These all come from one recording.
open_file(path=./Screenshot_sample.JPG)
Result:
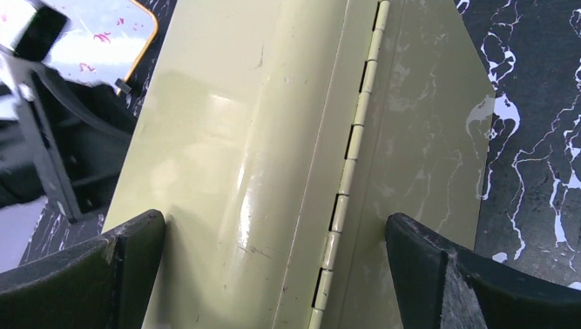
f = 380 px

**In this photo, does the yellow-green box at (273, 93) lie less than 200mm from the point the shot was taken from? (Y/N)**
Y.

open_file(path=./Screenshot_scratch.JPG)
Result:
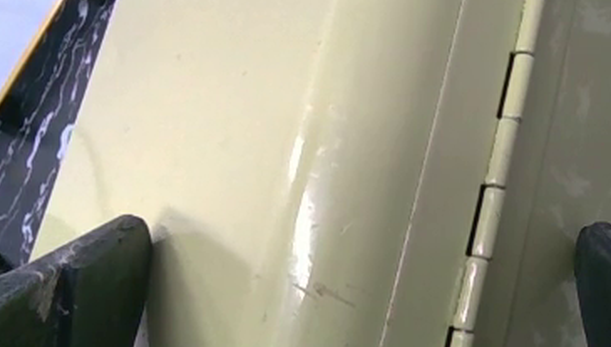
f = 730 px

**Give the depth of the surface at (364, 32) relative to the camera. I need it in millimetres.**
Its depth is about 117mm.

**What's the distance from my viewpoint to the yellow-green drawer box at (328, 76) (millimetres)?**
118mm, roughly.

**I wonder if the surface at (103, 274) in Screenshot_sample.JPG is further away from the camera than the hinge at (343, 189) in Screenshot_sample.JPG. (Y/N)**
N.

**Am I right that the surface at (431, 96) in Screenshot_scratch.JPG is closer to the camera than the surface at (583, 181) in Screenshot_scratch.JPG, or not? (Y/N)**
Y.

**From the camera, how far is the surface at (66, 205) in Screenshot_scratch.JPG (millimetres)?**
Estimated at 208mm.

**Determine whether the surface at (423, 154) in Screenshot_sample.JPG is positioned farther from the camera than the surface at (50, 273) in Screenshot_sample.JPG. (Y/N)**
Y.

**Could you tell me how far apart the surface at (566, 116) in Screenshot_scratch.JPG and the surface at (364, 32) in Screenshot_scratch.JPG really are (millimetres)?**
About 47mm, straight-line.

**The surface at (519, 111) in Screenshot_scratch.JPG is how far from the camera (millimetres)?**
I'd say 124mm.

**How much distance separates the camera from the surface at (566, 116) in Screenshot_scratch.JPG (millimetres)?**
About 137mm from the camera.

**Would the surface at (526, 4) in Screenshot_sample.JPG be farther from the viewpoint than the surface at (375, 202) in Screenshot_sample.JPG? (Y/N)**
Y.

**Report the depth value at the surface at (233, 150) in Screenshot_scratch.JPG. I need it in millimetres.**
136mm.

